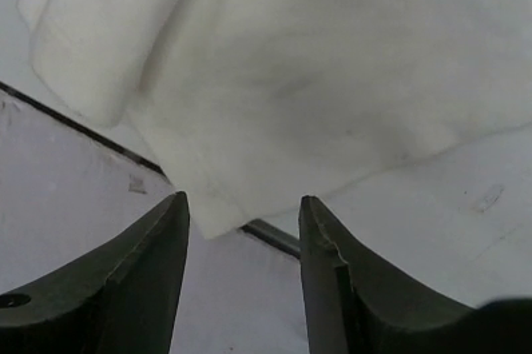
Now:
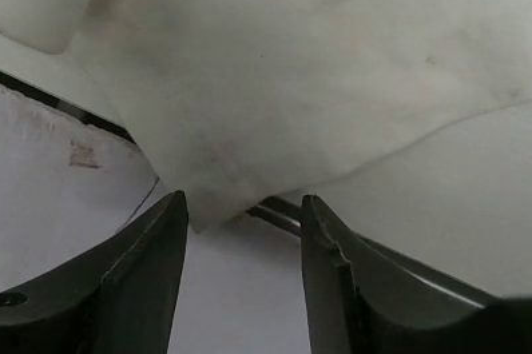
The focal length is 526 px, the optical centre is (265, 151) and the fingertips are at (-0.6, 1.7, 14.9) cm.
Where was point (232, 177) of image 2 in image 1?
[226, 204]
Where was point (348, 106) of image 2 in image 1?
[297, 160]
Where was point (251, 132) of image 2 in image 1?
[237, 175]
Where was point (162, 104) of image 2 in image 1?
[182, 155]
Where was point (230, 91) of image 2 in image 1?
[222, 148]
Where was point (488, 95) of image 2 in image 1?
[390, 157]
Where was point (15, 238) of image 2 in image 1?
[96, 238]
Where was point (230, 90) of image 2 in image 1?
[222, 147]
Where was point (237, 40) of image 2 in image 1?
[224, 117]
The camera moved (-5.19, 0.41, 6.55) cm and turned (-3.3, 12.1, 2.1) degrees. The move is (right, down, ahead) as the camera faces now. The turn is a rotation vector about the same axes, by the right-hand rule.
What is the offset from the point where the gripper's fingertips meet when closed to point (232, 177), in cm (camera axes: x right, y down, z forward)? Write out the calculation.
In image 1: (226, 204)
Lens distortion: small
Without the rotation = (226, 204) rotated by (3.3, -12.1, -2.1) degrees = (113, 178)
Parallax in x = 113 - 232 = -119 px
Pixels from centre = 113 - 265 = -152 px
Depth = (focal length * move right - pixels from centre * move ahead) / parallax = (526 * (-5.19) - (-152) * 6.55) / (-119) = (-2729.94 - (-995.6)) / (-119) = -1734.34 / (-119) = 14.6 cm
Right of the camera = (x - centre x) * depth / focal length = (232 - 265) * 14.6 / 526 = -0.9 cm
Down from the camera = (y - centre y) * depth / focal length = (177 - 151) * 14.6 / 526 = 0.7 cm
From the fingertips = (right, down, depth) - fingertips = (-0.9, 0.7, 14.6) - (-0.6, 1.7, 14.9) = (-0.3, -1.0, -0.3) cm
If I closed now, would that point be between the fingertips? yes
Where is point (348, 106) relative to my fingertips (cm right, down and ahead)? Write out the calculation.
In image 1: (297, 160)
Lens distortion: small
Without the rotation = (297, 160) rotated by (3.3, -12.1, -2.1) degrees = (185, 130)
Parallax in x = 185 - 348 = -163 px
Pixels from centre = 185 - 265 = -80 px
Depth = (focal length * move right - pixels from centre * move ahead) / parallax = (526 * (-5.19) - (-80) * 6.55) / (-163) = (-2729.94 - (-524)) / (-163) = -2205.94 / (-163) = 13.5 cm
Right of the camera = (x - centre x) * depth / focal length = (348 - 265) * 13.5 / 526 = 2.1 cm
Down from the camera = (y - centre y) * depth / focal length = (106 - 151) * 13.5 / 526 = -1.2 cm
From the fingertips = (right, down, depth) - fingertips = (2.1, -1.2, 13.5) - (-0.6, 1.7, 14.9) = (2.7, -2.9, -1.4) cm
If I closed now, would that point be between the fingertips? no
